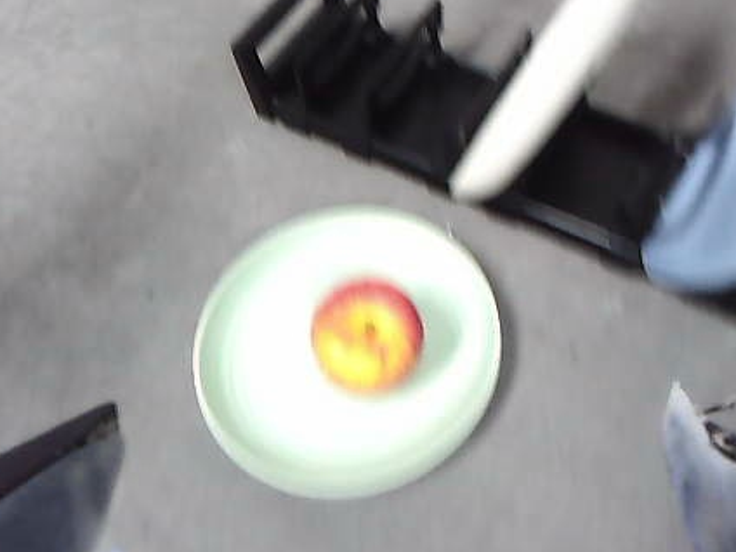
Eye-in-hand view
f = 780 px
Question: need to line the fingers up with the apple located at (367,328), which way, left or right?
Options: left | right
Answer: left

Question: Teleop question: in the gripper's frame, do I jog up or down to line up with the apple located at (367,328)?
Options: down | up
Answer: down

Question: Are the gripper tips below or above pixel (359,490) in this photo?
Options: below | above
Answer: above

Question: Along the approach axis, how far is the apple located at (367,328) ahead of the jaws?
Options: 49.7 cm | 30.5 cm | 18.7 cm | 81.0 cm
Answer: 30.5 cm

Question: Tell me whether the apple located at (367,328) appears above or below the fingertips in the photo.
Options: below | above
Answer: above

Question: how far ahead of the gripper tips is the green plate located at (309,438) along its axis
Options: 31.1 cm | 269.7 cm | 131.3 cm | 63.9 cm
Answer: 31.1 cm

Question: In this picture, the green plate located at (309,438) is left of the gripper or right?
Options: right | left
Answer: left

